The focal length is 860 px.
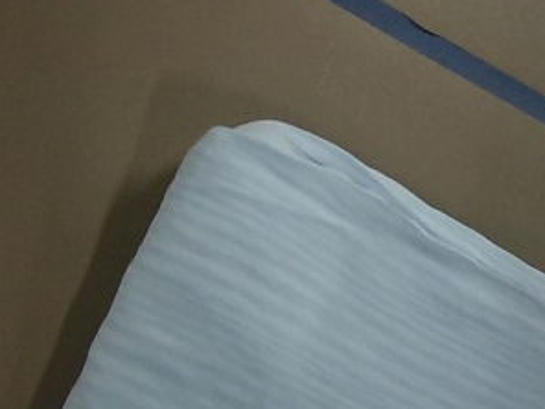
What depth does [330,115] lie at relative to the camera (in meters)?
0.282

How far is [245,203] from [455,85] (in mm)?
96

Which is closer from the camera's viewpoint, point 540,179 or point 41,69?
point 41,69

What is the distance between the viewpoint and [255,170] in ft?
0.833

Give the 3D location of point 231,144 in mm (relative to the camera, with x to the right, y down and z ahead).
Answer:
(-12, -17, 250)

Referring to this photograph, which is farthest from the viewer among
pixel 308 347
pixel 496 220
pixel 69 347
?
pixel 496 220

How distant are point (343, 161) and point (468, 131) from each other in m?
0.058

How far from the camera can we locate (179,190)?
0.250m

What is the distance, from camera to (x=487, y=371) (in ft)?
0.962

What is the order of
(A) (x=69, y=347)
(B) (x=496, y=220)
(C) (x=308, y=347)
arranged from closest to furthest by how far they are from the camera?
(A) (x=69, y=347) < (C) (x=308, y=347) < (B) (x=496, y=220)

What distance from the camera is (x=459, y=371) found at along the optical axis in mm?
290

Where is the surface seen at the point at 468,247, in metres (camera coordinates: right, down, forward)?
(0.067, 0.015, 0.291)

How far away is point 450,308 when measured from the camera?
0.290 meters

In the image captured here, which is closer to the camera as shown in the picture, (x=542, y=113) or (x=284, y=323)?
(x=284, y=323)

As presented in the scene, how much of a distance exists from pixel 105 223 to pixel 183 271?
0.089 feet

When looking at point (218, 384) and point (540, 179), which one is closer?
point (218, 384)

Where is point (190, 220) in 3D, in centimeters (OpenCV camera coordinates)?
(-2.4, 0.4, 25.0)

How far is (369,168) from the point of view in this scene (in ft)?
0.896

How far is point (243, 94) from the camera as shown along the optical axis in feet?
0.891

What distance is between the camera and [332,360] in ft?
0.900

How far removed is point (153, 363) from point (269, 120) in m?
0.079

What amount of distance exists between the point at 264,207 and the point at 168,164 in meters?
0.032

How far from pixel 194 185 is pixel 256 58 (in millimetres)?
51
